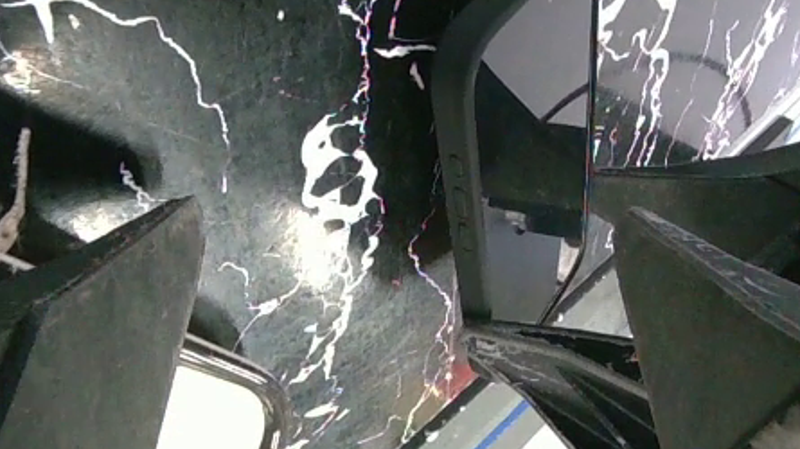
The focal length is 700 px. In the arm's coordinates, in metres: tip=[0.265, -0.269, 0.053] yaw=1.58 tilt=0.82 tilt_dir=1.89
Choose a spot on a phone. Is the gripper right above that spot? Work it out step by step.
Phone: pixel (515, 67)
Spot straight below the gripper: (291, 132)
Gap right in the image: about 0.050 m
Gap up in the image: about 0.010 m
Image right, in the arm's axes = (cos(yaw), sin(yaw)) = (cos(1.58), sin(1.58)) = (-0.009, 1.000)
Image up, in the arm's axes = (-sin(yaw), cos(yaw)) = (-1.000, -0.009)
Move = gap right * image right + gap up * image up = 0.050 * (-0.009, 1.000) + 0.010 * (-1.000, -0.009) = (-0.010, 0.050) m
Target = tip + move = (0.265, -0.269) + (-0.010, 0.050) = (0.255, -0.219) m
Length of the move = sqrt((-0.010)^2 + 0.050^2) = 0.051 m
Lined up (within 0.02 m)? 0.051 >= 0.02, so no
